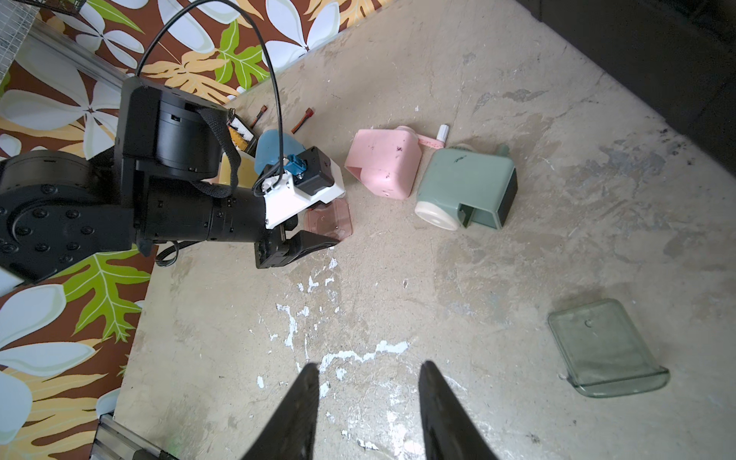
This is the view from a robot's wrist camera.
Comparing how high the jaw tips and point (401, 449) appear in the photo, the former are higher.
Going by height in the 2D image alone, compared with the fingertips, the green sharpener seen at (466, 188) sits higher.
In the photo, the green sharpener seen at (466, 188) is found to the right of the gripper.
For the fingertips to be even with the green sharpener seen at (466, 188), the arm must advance 16 cm.
